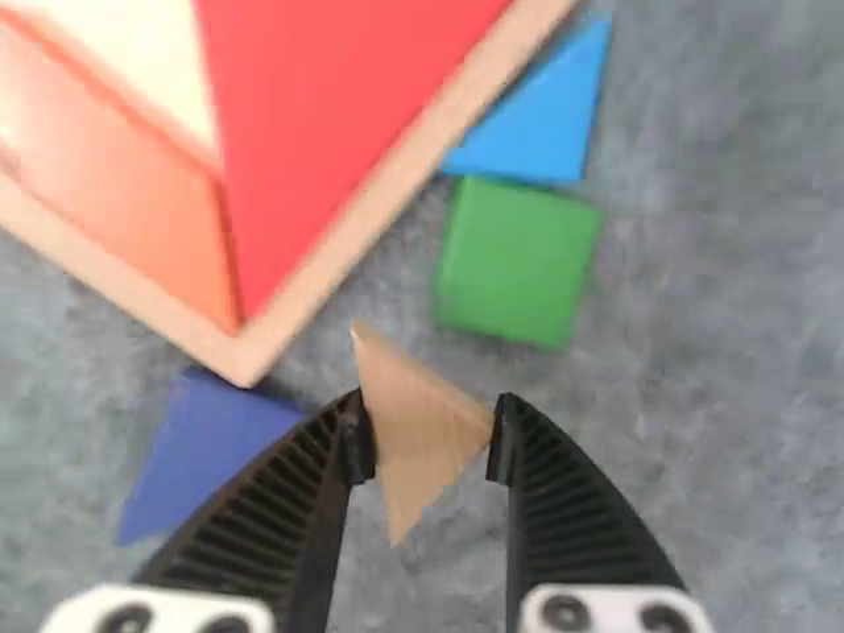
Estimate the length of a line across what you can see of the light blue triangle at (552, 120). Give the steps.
Actual size ≈ 2.4 cm
Edge pixels: (516, 85), (586, 154)
Size in pixels = √((586 − 516)² + (154 − 85)²) = 98 px
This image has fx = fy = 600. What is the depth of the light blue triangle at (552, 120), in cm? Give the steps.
Distance from the camera = focal length × actual size ÷ size in pixels = 600 × 2.4 ÷ 98 = 14.7 cm
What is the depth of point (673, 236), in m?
0.165
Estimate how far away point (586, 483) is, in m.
0.099
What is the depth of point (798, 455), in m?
0.194
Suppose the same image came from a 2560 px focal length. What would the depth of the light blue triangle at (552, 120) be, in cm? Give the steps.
Distance from the camera = focal length × actual size ÷ size in pixels = 2560 × 2.4 ÷ 98 = 62.7 cm
